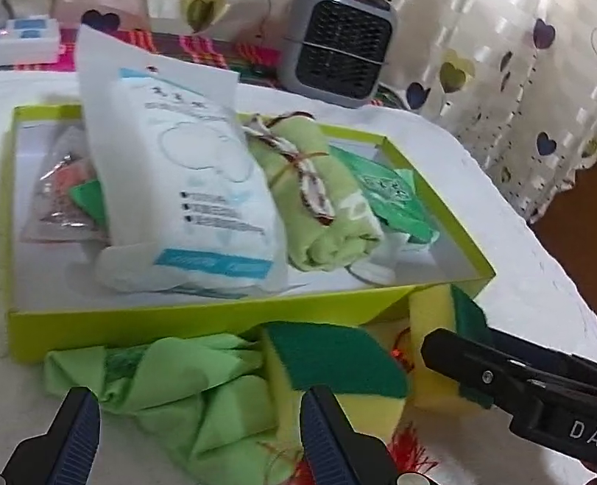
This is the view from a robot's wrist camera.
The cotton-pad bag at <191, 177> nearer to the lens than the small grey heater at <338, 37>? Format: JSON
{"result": true}
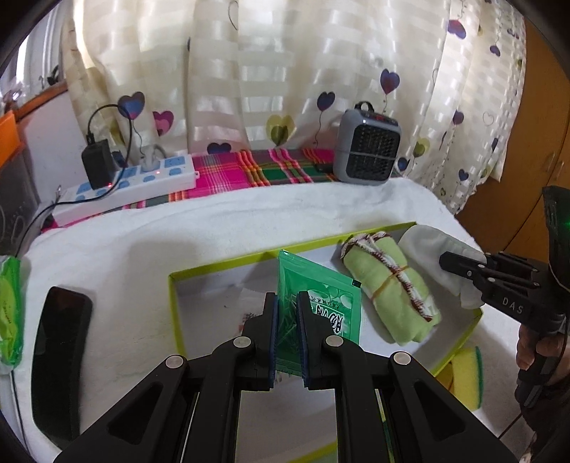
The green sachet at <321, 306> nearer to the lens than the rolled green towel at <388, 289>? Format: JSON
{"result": true}
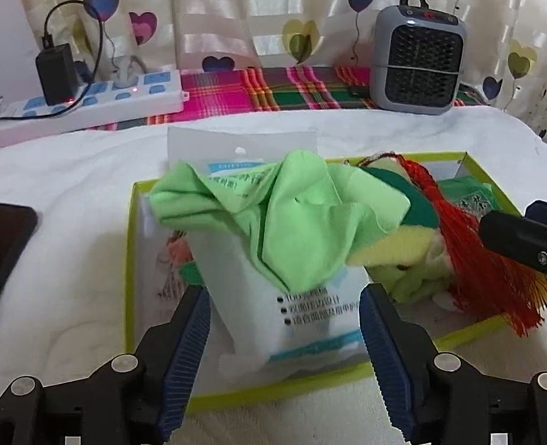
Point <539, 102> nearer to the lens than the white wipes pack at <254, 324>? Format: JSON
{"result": false}
